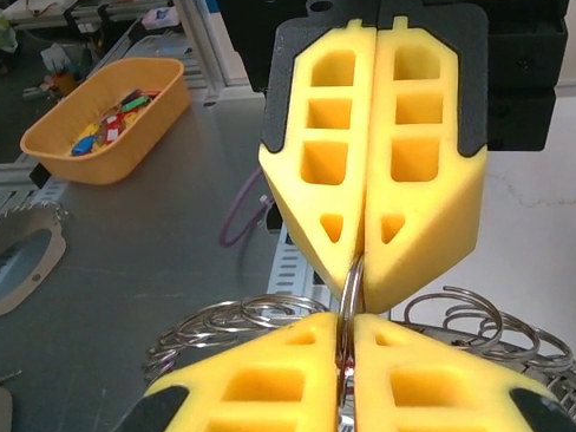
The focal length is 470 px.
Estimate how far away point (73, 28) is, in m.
1.123
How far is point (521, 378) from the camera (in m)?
0.067
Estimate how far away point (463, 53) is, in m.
0.104
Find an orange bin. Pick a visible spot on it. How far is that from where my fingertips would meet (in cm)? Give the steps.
Where the fingertips would meet: at (347, 336), depth ≈ 9.4 cm
Orange bin: at (51, 138), depth ≈ 68.0 cm
Ahead = object depth - fingertip depth = 68.0 - 9.4 = 58.6 cm
Right of the fingertips ≈ -43.0 cm
Down from the fingertips ≈ -8.2 cm
Straight-line distance = √(ahead² + right² + down²) = √(58.6² + (-43.0)² + (-8.2)²) = 73.1 cm
